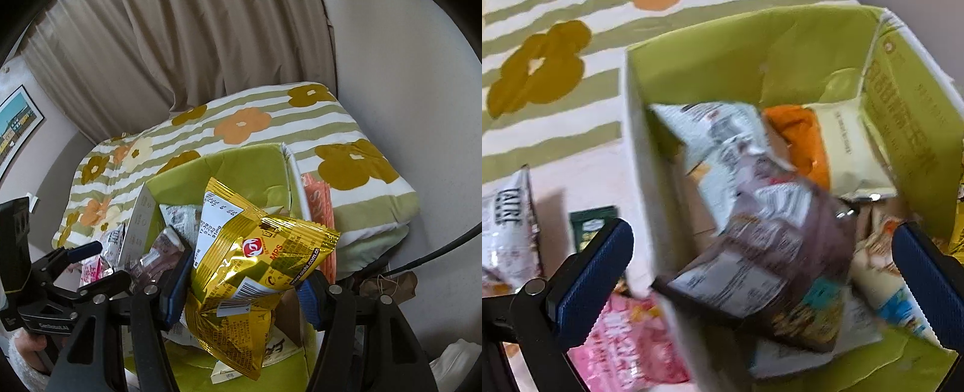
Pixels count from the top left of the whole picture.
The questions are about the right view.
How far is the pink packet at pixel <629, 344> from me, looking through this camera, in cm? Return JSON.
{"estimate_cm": 20.9}
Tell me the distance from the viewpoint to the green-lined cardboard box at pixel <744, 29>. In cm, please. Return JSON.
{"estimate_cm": 23.0}
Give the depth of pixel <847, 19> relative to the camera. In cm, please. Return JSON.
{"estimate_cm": 24.2}
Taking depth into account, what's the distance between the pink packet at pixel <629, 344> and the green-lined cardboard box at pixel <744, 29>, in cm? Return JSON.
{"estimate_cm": 26.9}
